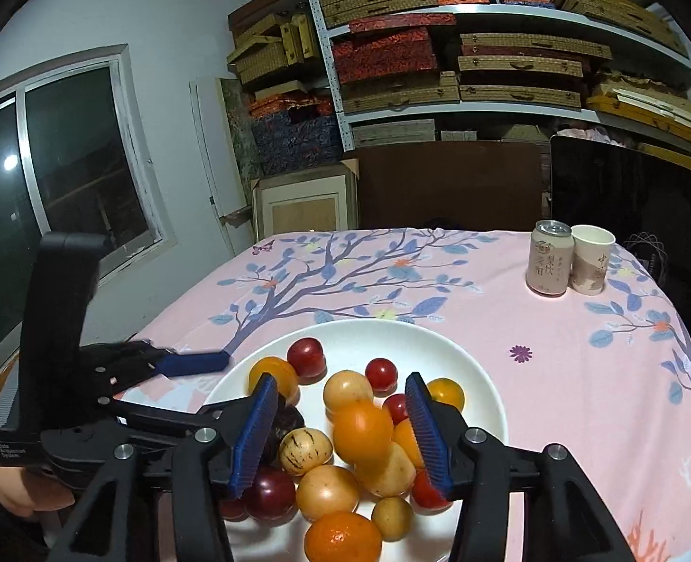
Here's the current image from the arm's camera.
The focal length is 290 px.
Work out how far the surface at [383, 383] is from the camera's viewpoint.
0.237 metres.
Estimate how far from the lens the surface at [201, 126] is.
1.260 metres.
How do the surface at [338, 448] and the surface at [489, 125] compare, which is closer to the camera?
The surface at [338, 448].
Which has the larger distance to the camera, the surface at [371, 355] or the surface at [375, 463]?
The surface at [371, 355].
